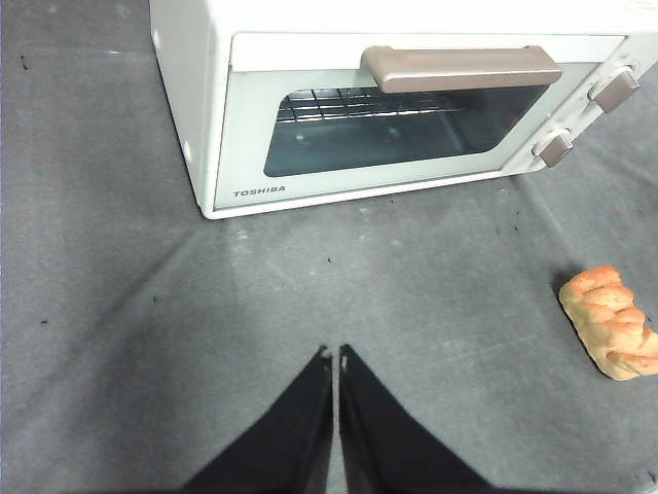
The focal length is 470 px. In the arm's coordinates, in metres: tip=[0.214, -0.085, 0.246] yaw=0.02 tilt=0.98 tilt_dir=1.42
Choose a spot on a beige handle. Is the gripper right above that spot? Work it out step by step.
Beige handle: pixel (401, 71)
Spot straight below the gripper: (254, 472)
Offset right in the image: about 0.043 m
Offset up in the image: about 0.174 m
Image right, in the arm's axes = (cos(yaw), sin(yaw)) = (cos(0.02), sin(0.02)) = (1.000, 0.020)
Image up, in the arm's axes = (-sin(yaw), cos(yaw)) = (-0.020, 1.000)
Move = offset right * image right + offset up * image up = 0.043 * (1.000, 0.020) + 0.174 * (-0.020, 1.000) = (0.040, 0.175) m
New position = tip + move = (0.214, -0.085) + (0.040, 0.175) = (0.254, 0.090) m
Length of the move = sqrt(0.040^2 + 0.175^2) = 0.180 m
Lined up (within 0.02 m)? 0.180 >= 0.02, so no
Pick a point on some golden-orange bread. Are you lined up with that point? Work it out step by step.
Golden-orange bread: pixel (594, 298)
Spot straight below the gripper: (254, 472)
Offset right in the image: about 0.289 m
Offset up in the image: about 0.149 m
Image right, in the arm's axes = (cos(yaw), sin(yaw)) = (cos(0.02), sin(0.02)) = (1.000, 0.020)
Image up, in the arm's axes = (-sin(yaw), cos(yaw)) = (-0.020, 1.000)
Move = offset right * image right + offset up * image up = 0.289 * (1.000, 0.020) + 0.149 * (-0.020, 1.000) = (0.286, 0.155) m
New position = tip + move = (0.214, -0.085) + (0.286, 0.155) = (0.500, 0.070) m
Length of the move = sqrt(0.286^2 + 0.155^2) = 0.325 m
Lined up (within 0.02 m)? 0.325 >= 0.02, so no
